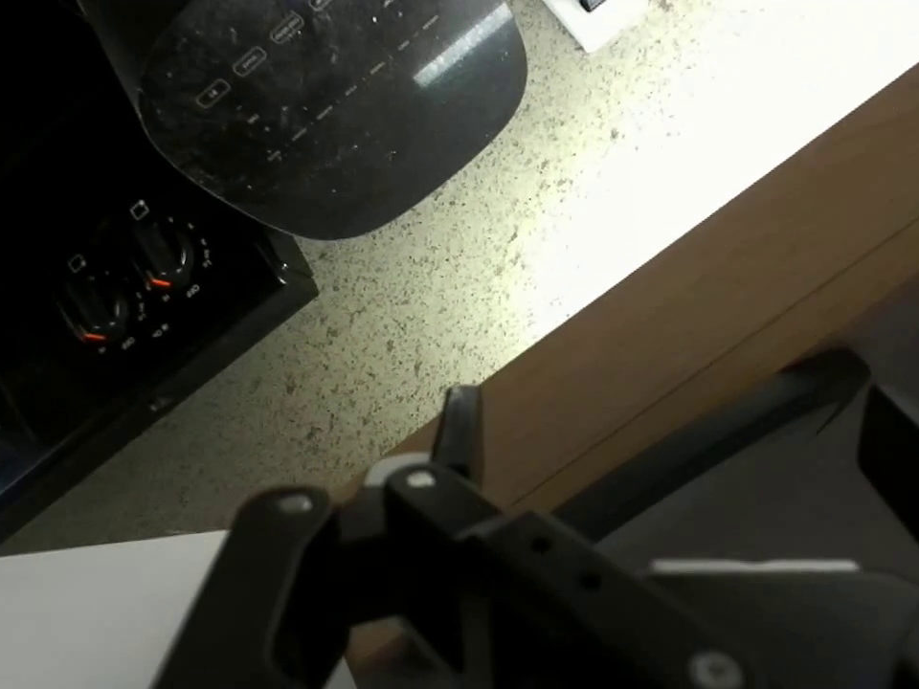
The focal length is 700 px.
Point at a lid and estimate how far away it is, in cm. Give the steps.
Position in the image: (713, 441)
Edge pixels: (698, 418), (722, 461)
Size in the image = √((722 − 698)² + (461 − 418)²) = 49 px
Actual size ≈ 1.8 cm
Depth = focal length × actual size ÷ size in the image = 700 × 1.8 ÷ 49 = 25.7 cm
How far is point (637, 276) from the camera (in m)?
0.292
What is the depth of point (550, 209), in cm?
64.2
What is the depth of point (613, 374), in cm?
28.6
